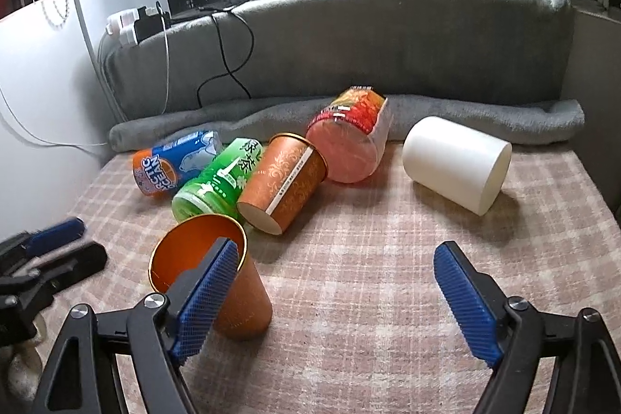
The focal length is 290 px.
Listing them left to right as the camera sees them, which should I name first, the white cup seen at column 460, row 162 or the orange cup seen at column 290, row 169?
The orange cup
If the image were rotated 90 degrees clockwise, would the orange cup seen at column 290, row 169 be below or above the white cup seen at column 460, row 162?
Above
